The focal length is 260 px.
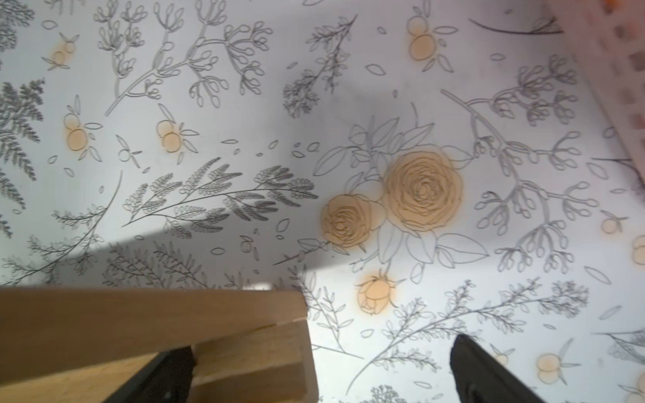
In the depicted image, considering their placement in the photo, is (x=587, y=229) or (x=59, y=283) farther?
(x=59, y=283)

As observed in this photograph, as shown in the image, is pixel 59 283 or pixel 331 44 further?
pixel 59 283

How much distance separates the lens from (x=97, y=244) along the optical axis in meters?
0.15

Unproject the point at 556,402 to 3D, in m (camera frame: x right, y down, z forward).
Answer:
(0.120, 0.096, 0.135)

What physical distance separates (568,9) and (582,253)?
10.6 centimetres

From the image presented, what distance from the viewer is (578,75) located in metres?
0.12

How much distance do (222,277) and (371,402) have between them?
10.5cm

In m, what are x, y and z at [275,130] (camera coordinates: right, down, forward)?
(-0.025, -0.035, 0.138)

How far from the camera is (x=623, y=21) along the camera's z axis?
108 millimetres

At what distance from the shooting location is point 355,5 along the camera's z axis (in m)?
0.13

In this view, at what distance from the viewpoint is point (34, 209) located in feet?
0.51

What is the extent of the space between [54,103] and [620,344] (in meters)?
0.33

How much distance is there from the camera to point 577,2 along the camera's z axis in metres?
0.12

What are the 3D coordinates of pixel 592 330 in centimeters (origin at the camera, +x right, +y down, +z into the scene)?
(13.5, 6.0, 13.1)

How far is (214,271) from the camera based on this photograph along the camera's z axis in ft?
0.48

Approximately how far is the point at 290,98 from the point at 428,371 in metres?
0.15

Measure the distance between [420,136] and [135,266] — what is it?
0.17 m

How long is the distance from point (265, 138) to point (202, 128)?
0.04m

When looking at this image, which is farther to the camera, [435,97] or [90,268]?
[90,268]

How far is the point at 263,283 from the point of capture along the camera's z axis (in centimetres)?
14.4

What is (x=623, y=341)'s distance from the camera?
130 mm
